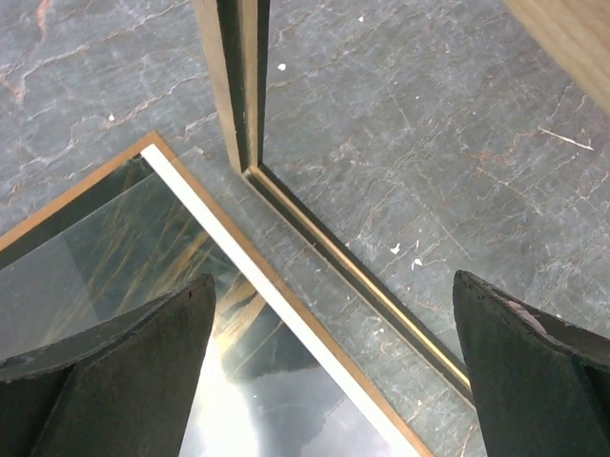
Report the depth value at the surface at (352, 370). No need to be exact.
0.36 m.
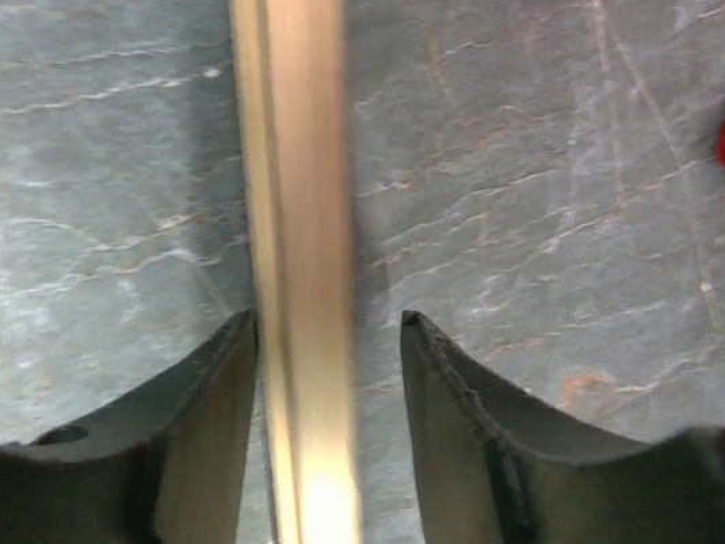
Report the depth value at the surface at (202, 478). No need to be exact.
0.08 m.
